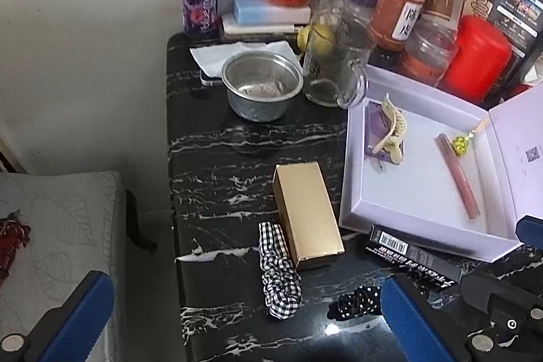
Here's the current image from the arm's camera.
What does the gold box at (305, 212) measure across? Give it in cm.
5.0
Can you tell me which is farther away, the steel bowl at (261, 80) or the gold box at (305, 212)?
steel bowl
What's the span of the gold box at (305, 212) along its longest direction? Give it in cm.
10.3
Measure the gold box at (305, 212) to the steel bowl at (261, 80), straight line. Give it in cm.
21.2
